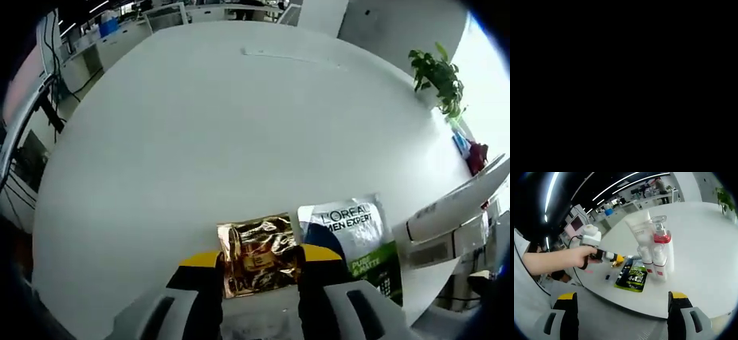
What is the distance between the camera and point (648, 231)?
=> 169mm
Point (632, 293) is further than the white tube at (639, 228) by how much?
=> 58mm
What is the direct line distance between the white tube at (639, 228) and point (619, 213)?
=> 2669mm
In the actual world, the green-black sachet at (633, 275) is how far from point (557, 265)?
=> 254mm
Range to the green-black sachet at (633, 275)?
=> 278mm
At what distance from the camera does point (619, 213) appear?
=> 2442mm
